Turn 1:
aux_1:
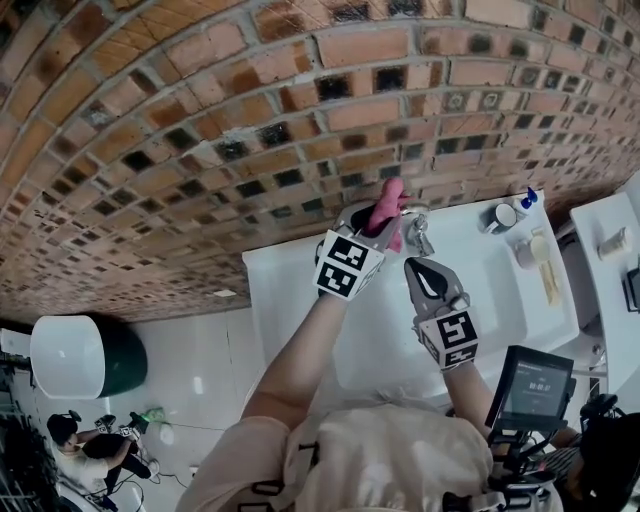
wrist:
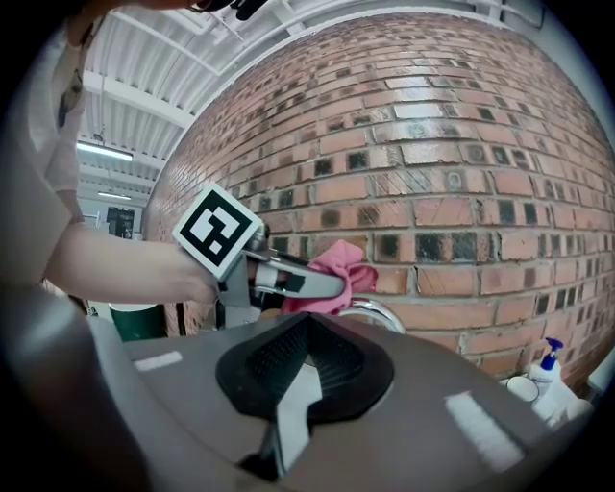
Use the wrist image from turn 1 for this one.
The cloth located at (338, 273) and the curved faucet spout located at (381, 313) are 81 mm apart.
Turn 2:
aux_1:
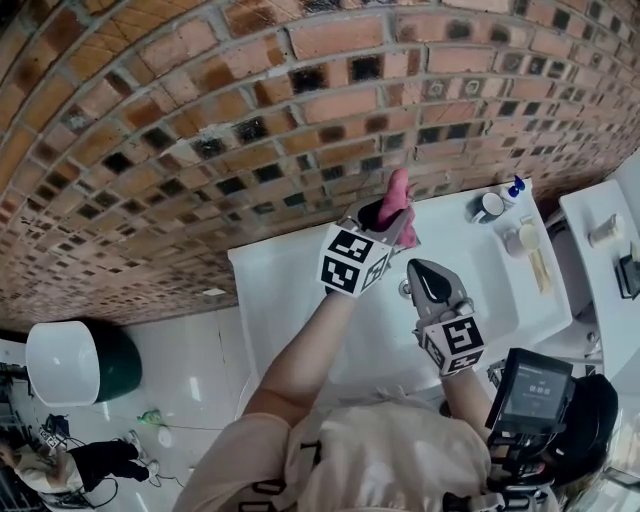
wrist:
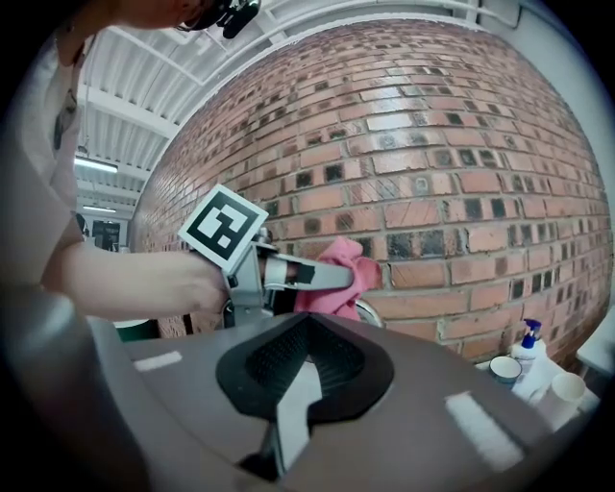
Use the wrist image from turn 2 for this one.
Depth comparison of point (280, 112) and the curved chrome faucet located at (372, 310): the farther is point (280, 112).
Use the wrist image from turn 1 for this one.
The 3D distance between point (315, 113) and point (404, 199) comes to 338 mm.
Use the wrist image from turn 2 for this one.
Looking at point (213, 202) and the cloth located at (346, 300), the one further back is the cloth located at (346, 300).
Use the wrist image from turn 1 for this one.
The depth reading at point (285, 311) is 167 mm.
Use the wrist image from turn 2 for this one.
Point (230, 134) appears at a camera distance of 520 mm.
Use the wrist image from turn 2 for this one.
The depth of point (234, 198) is 127 mm.
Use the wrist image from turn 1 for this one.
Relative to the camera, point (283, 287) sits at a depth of 147 mm.
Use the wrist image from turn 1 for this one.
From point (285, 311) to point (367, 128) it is 390 mm.
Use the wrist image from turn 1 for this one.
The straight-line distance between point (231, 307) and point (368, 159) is 342 mm.
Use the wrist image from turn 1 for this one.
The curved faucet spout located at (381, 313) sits 166 mm from the camera.
